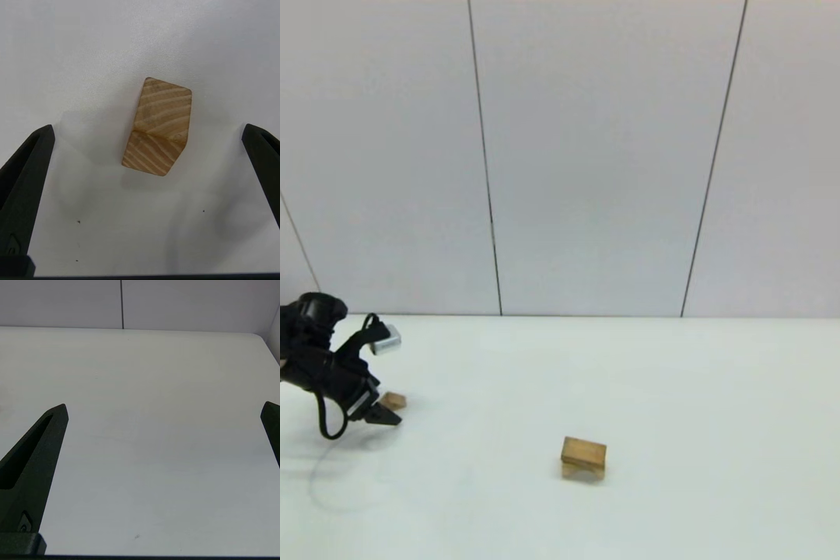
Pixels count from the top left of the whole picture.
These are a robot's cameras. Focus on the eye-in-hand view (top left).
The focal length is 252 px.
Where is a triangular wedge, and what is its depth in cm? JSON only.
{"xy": [159, 126], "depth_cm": 10.9}
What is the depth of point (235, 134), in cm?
13.0
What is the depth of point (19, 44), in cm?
12.4
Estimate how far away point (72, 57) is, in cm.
12.4
